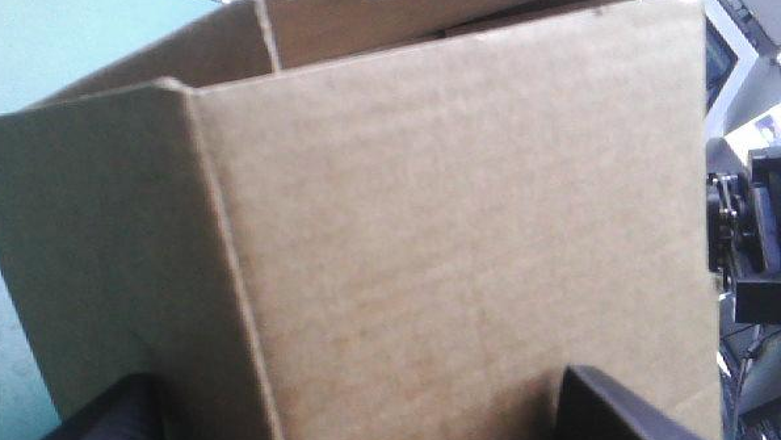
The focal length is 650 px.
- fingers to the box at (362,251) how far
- 1.5 inches
